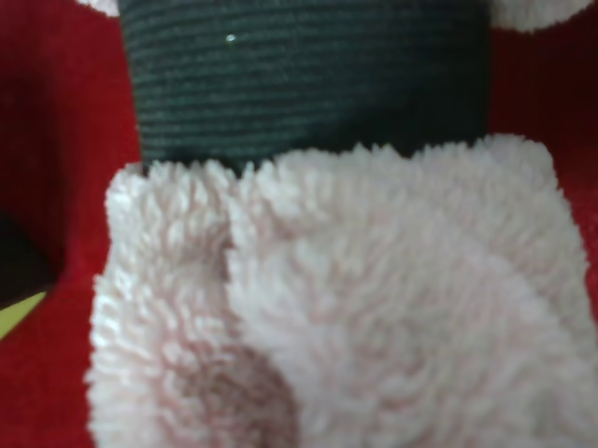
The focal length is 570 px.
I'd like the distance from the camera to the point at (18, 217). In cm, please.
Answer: The depth is 21.4 centimeters.
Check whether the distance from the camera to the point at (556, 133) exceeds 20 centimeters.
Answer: no
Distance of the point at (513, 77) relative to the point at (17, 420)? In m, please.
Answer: My estimate is 0.214 meters.
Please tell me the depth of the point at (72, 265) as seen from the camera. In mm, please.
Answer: 209 millimeters.
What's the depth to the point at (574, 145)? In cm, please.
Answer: It's about 16.7 centimeters away.
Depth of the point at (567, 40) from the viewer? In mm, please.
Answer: It's 165 millimeters away.
